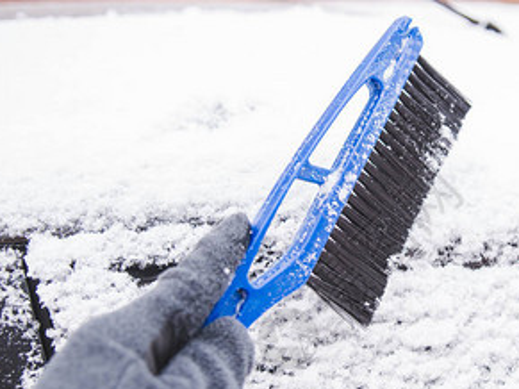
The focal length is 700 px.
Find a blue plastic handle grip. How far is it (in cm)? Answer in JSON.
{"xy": [334, 179], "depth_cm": 47.3}
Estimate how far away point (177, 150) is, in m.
0.54
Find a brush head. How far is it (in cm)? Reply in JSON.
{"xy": [389, 193], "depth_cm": 50.8}
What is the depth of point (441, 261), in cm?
52.8
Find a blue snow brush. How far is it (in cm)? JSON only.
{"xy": [357, 186], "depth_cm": 49.2}
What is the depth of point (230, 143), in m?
0.54
